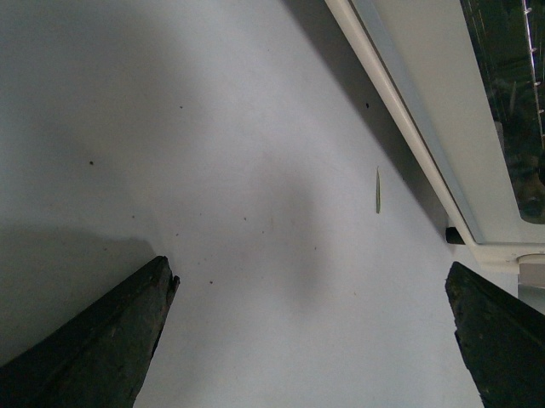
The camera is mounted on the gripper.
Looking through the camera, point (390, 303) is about 22.2 cm away.
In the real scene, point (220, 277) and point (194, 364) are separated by 2.8 cm, point to point.
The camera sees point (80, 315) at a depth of 7.2 cm.
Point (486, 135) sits 16.3 cm from the camera.
